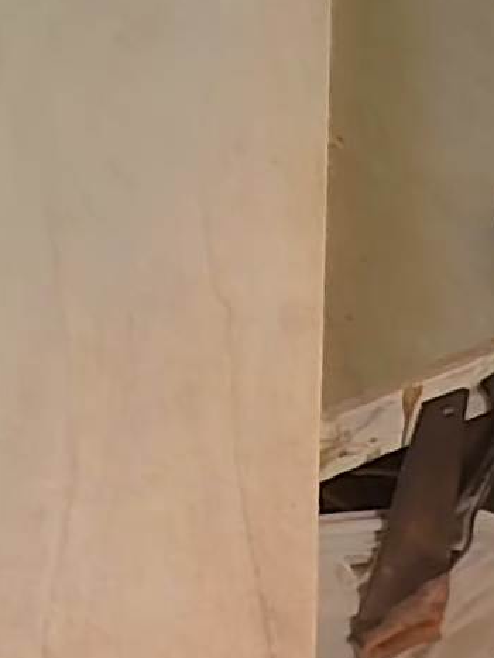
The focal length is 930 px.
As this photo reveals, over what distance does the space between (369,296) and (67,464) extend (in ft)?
0.95

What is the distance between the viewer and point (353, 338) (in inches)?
28.81

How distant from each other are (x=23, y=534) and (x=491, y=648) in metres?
0.92

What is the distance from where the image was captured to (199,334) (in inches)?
27.49

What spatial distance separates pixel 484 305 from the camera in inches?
29.47

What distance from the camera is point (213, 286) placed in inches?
28.49

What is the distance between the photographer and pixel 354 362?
713 millimetres

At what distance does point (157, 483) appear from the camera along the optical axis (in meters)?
0.61

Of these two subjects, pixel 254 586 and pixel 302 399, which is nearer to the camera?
pixel 254 586

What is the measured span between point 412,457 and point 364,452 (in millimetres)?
68

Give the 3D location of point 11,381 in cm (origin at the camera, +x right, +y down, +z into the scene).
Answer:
(-16.8, 3.8, 66.8)

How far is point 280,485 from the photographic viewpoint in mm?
601

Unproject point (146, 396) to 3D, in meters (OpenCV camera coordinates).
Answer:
(-0.071, 0.049, 0.658)

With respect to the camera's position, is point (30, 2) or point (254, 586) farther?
point (30, 2)

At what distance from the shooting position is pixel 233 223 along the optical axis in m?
0.77

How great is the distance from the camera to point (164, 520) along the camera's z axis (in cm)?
59.3

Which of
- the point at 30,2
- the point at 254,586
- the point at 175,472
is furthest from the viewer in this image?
the point at 30,2

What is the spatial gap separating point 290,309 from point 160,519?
8.05 inches

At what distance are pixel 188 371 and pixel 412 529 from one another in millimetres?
387

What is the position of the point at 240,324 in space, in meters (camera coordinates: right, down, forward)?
(-0.005, -0.002, 0.706)

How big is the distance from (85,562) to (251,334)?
21.8 centimetres

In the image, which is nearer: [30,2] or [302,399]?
[302,399]

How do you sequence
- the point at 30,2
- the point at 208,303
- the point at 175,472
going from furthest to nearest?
the point at 30,2, the point at 208,303, the point at 175,472
